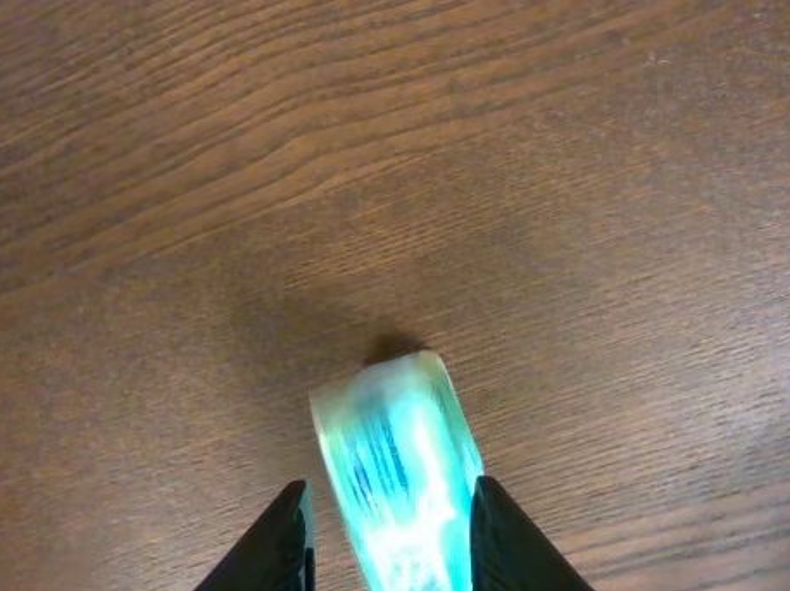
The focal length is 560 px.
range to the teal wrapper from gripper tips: 3 cm.
